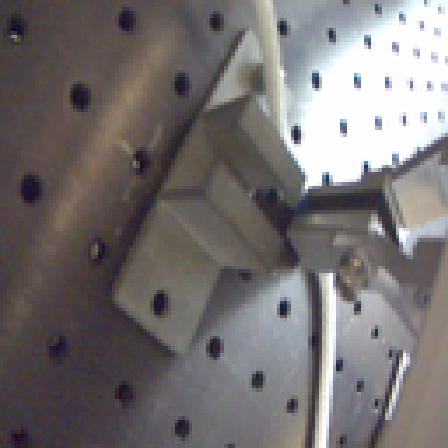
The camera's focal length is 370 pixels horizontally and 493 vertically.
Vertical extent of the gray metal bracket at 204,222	28mm.
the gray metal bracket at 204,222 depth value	102mm.
